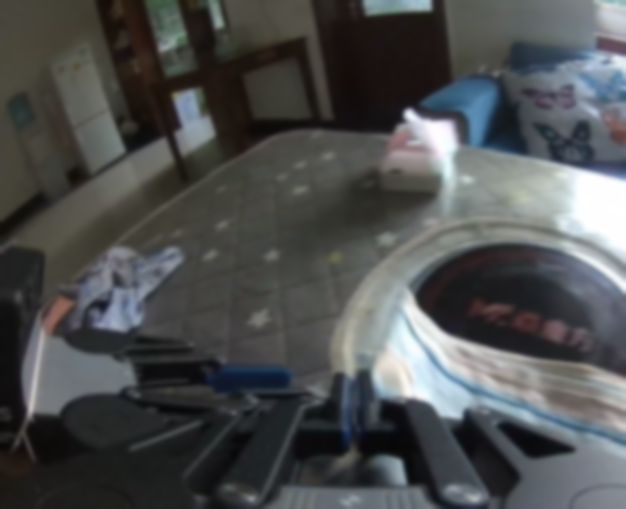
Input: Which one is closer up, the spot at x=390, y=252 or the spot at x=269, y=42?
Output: The spot at x=390, y=252.
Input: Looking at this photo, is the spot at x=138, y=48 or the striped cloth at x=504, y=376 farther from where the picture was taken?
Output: The spot at x=138, y=48.
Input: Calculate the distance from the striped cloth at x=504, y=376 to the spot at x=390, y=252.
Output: Approximately 0.19m.
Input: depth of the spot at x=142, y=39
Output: Approximately 3.48m.
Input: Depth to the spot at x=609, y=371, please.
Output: Approximately 0.22m.
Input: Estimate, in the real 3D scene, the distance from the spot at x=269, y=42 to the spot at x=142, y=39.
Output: Approximately 2.14m.
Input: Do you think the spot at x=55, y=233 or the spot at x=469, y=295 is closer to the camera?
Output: The spot at x=469, y=295.
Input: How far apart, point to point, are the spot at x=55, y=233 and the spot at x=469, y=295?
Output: Approximately 3.39m.
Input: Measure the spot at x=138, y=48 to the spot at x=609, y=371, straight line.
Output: Approximately 4.64m.
